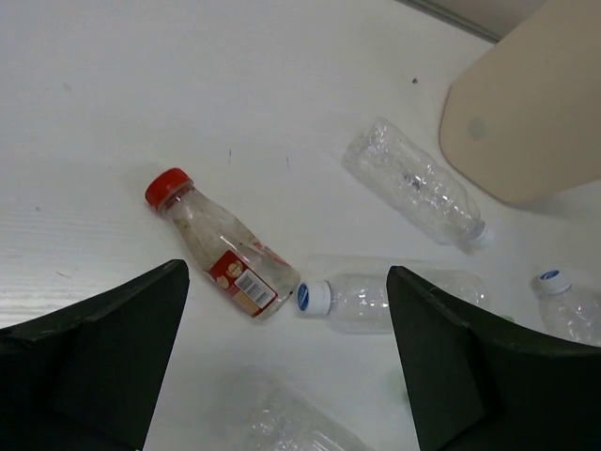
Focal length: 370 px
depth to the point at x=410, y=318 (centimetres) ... 12
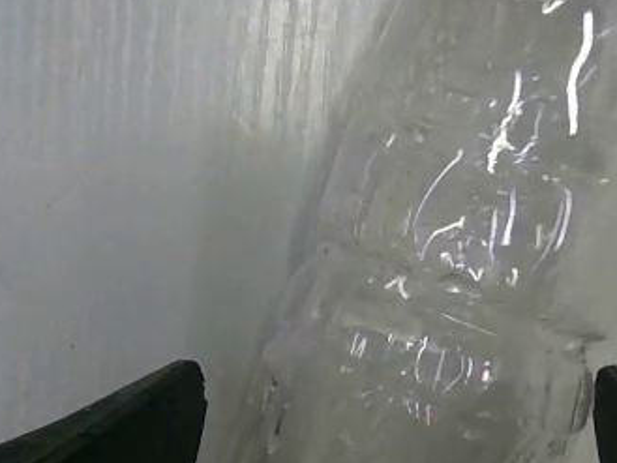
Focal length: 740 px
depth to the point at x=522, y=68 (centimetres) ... 17
